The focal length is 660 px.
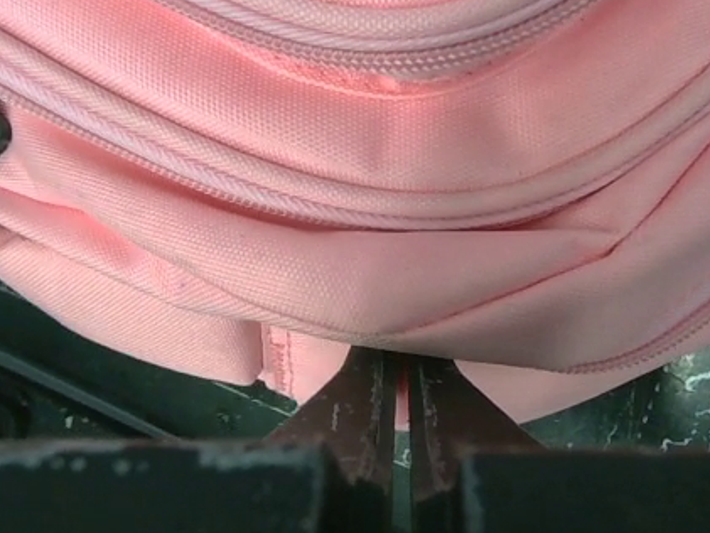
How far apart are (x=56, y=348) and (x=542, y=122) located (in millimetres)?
318

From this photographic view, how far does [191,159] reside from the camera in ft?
0.41

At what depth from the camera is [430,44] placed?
0.340 ft

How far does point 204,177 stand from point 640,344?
9.6cm

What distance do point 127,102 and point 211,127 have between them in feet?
0.05

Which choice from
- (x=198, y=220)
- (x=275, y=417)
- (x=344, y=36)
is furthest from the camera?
(x=275, y=417)

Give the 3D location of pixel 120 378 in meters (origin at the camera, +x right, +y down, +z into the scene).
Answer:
(-0.117, 0.056, 0.342)

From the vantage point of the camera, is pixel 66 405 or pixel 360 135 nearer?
pixel 360 135

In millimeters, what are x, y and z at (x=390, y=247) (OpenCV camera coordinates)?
(7, -4, 124)

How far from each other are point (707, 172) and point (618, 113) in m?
0.02

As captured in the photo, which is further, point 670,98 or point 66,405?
point 66,405

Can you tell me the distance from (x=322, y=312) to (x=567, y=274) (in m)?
0.05

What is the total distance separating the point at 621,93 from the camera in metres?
0.12

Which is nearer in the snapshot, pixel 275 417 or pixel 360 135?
pixel 360 135

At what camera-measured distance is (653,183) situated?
12.3 cm

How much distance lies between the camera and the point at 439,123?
11.7cm

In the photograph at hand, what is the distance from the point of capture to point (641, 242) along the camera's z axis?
4.91 inches

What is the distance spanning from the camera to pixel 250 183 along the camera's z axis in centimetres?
12.4

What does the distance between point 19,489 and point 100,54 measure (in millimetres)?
101

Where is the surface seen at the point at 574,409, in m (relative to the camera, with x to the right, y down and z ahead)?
(0.083, 0.054, 0.246)

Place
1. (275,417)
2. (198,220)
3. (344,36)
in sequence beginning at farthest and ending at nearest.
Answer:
(275,417) > (198,220) > (344,36)

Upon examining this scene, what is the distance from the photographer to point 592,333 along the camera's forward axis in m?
0.13

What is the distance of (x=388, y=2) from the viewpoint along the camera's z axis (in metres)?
0.10
